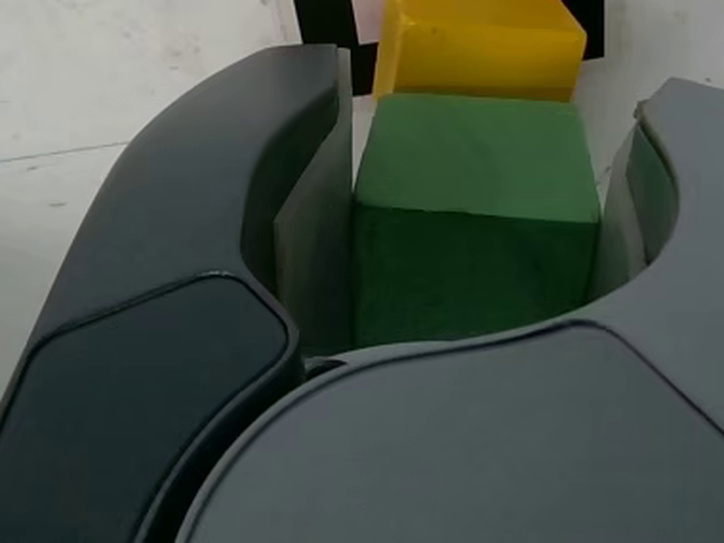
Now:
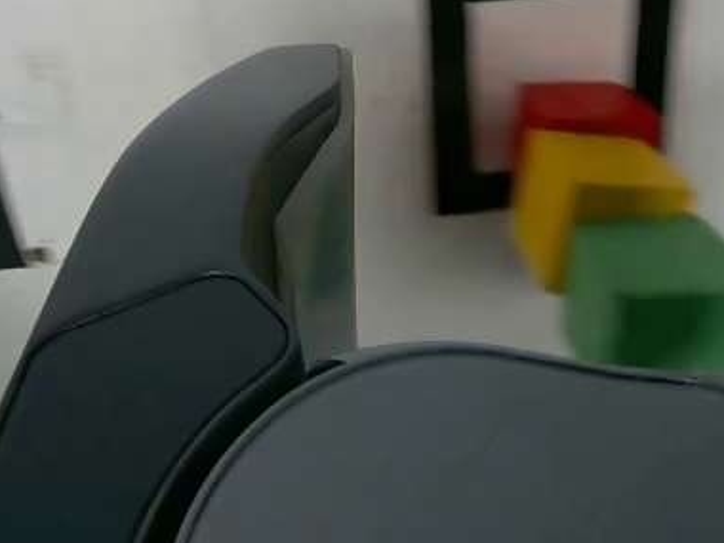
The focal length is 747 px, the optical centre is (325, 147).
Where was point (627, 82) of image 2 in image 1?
out of view
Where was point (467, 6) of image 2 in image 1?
out of view
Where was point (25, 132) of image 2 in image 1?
out of view
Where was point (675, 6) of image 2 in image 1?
out of view
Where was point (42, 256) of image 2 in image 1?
out of view
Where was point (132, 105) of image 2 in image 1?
out of view
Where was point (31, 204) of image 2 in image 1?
out of view
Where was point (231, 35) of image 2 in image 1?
out of view
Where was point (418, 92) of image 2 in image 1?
out of view
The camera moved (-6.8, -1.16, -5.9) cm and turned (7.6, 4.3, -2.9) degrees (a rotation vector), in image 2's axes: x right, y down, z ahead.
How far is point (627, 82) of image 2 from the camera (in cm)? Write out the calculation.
Match in image 1: out of view, so can't triangulate
Depth by eye ≈ 29.3 cm
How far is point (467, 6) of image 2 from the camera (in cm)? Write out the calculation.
Match in image 1: out of view, so can't triangulate
Depth by eye ≈ 27.7 cm
